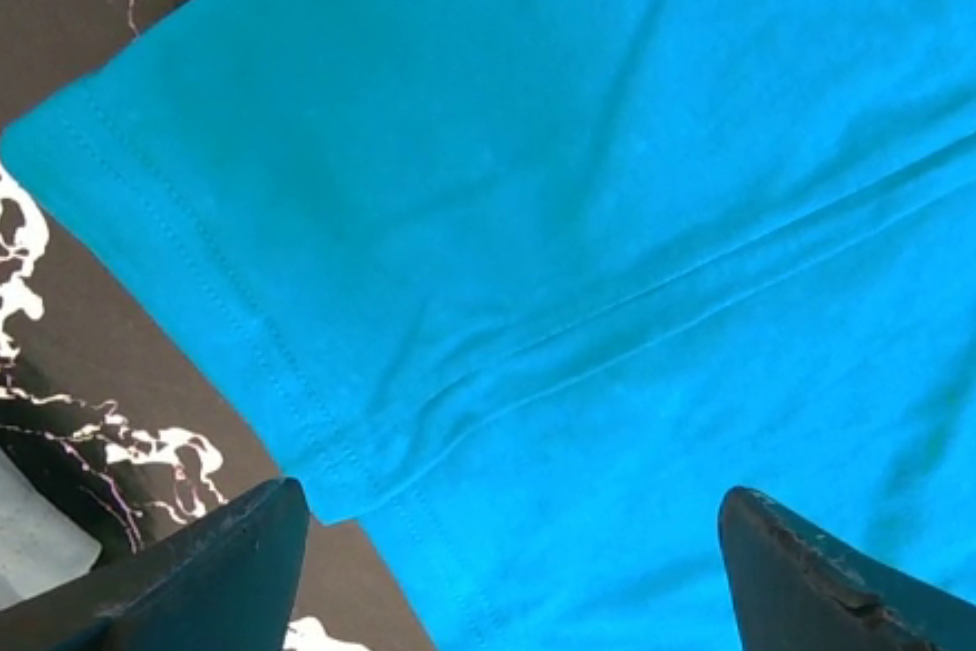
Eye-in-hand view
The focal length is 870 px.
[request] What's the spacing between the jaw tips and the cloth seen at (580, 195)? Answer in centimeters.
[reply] About 8 centimeters straight-line.
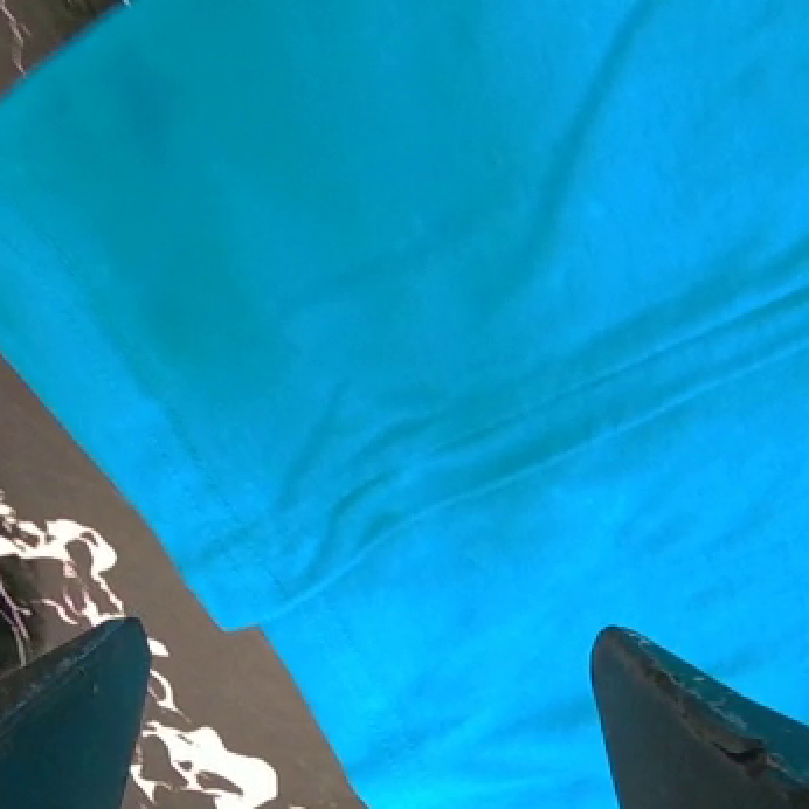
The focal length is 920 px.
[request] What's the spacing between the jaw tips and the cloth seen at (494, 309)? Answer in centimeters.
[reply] About 7 centimeters straight-line.
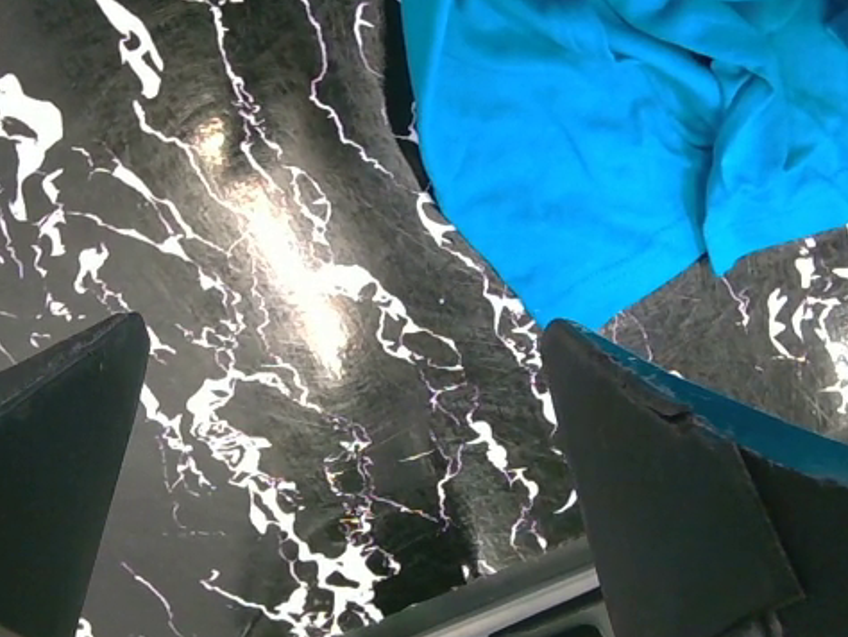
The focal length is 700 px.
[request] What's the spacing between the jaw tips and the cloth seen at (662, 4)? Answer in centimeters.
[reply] About 19 centimeters straight-line.
